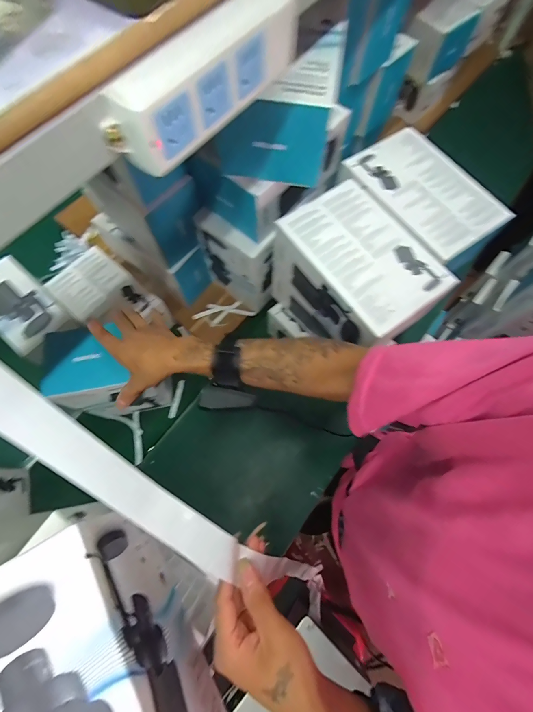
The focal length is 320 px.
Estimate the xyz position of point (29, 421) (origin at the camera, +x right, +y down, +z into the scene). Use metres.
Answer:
(-0.166, 0.046, 0.222)

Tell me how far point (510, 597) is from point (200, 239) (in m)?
0.66

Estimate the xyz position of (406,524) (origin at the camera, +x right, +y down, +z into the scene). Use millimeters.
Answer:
(134, 161, 304)

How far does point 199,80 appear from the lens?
0.22 m

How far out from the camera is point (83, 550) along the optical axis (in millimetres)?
245

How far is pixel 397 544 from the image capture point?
31.5 cm

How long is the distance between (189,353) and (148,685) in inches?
11.61

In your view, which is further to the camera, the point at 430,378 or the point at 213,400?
the point at 213,400

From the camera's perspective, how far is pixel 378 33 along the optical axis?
0.56 metres

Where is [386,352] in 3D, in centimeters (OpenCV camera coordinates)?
(12.1, -0.4, 32.1)

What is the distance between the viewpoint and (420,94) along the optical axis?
969mm

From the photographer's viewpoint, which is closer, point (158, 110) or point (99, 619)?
point (158, 110)

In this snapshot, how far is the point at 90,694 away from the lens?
21.6 cm

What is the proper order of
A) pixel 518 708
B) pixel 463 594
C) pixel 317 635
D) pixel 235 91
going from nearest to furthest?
1. pixel 518 708
2. pixel 463 594
3. pixel 235 91
4. pixel 317 635

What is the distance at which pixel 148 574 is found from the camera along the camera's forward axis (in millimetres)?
322

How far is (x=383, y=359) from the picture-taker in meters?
0.31

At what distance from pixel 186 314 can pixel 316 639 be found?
2.502 feet

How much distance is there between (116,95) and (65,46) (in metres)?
0.04

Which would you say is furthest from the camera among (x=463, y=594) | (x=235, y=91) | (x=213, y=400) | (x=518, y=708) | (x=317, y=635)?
(x=317, y=635)

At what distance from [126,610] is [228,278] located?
1.961ft

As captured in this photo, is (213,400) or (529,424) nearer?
(529,424)

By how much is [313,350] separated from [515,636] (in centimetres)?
26.5

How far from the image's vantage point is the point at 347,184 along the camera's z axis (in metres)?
0.50
